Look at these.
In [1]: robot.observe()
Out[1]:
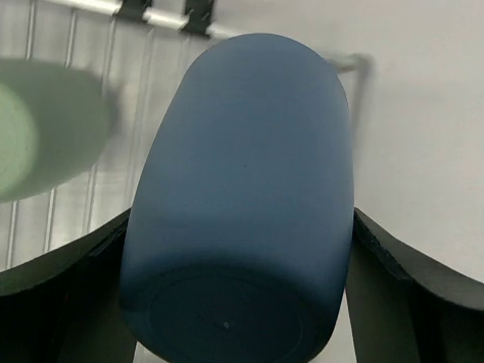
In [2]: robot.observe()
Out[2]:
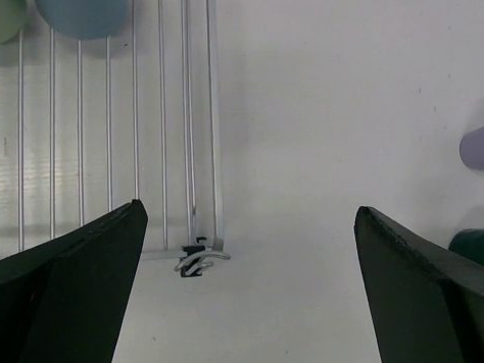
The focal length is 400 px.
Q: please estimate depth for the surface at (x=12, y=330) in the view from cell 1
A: About 6.7 cm.
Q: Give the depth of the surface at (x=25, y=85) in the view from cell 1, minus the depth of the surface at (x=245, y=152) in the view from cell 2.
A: -28.9 cm.
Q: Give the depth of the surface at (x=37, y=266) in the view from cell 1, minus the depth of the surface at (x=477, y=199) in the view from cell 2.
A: -46.6 cm.
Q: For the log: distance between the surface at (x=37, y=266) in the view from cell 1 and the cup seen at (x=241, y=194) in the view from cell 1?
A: About 4.8 cm.
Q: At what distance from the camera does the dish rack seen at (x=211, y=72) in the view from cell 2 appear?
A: About 36.1 cm.
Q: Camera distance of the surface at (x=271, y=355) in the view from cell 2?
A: About 45.0 cm.
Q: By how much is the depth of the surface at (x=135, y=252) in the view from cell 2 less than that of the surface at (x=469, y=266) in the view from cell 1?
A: 25.6 cm.
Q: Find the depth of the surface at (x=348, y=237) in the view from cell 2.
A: About 48.8 cm.
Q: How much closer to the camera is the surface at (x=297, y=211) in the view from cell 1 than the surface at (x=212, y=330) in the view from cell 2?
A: 33.3 cm.
